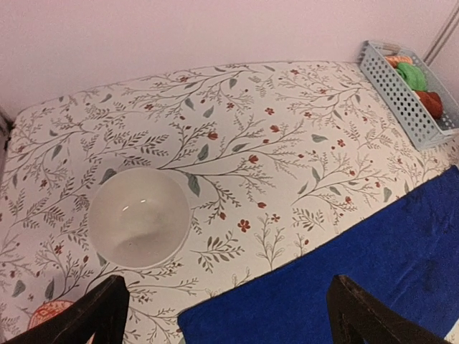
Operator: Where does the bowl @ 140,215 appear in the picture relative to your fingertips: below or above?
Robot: above
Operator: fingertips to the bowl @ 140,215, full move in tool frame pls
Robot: left 11.4 cm, down 9.7 cm, forward 18.2 cm
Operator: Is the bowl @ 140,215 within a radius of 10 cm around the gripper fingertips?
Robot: no
